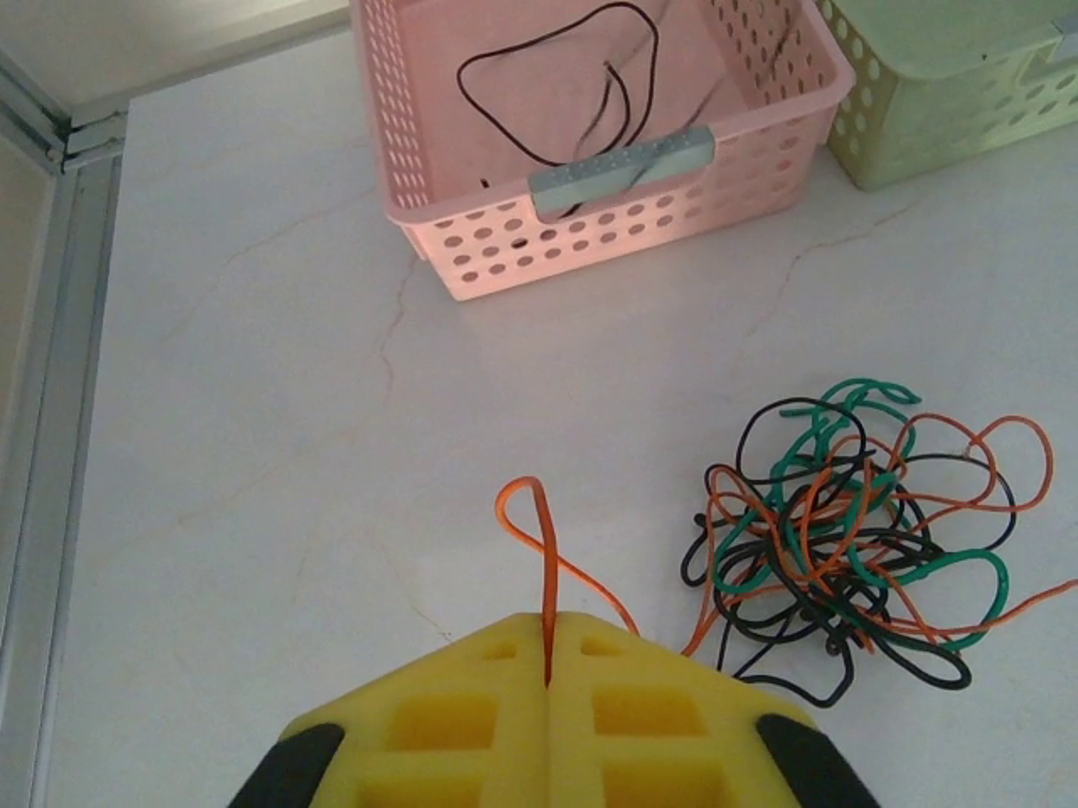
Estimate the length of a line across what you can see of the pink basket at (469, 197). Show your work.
Physical size: about 20.4 cm
Opposite edges: (376, 149), (816, 149)
Size in pixels = 816 - 376 = 440 px
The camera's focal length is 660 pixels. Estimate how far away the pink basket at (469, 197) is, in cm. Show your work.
Depth = focal length * physical size / size in pixels = 660 * 20.4 / 440 = 30.6 cm
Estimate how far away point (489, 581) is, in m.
0.298
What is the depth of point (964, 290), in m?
0.313
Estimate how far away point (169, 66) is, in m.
0.518
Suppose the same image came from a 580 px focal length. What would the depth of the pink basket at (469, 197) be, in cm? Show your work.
Depth = focal length * physical size / size in pixels = 580 * 20.4 / 440 = 26.9 cm
